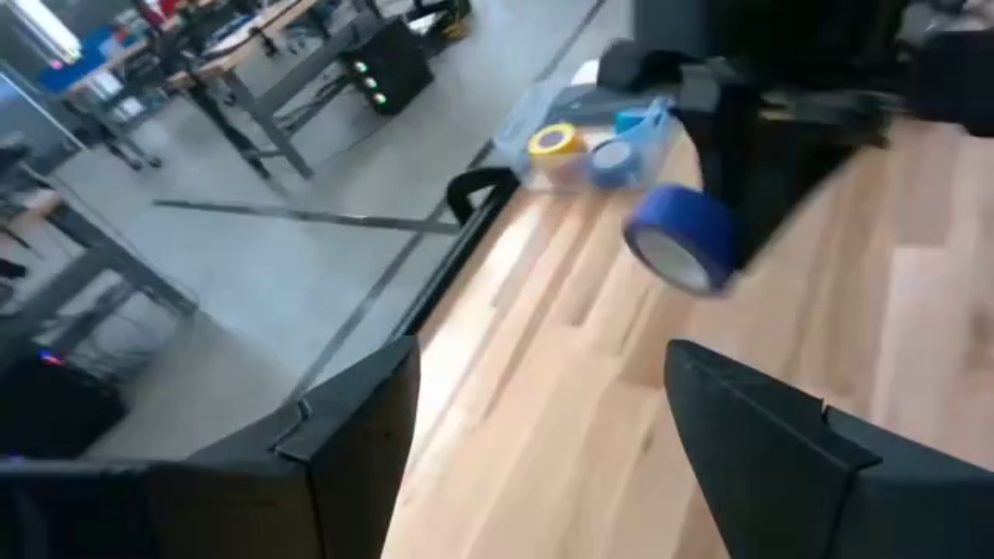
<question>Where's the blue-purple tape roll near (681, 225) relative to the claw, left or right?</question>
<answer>The answer is right.</answer>
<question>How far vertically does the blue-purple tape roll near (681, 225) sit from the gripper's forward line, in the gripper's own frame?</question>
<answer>Estimate: 0.1 cm up.</answer>
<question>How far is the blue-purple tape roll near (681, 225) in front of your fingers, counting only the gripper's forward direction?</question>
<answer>Looks like 13.3 cm.</answer>
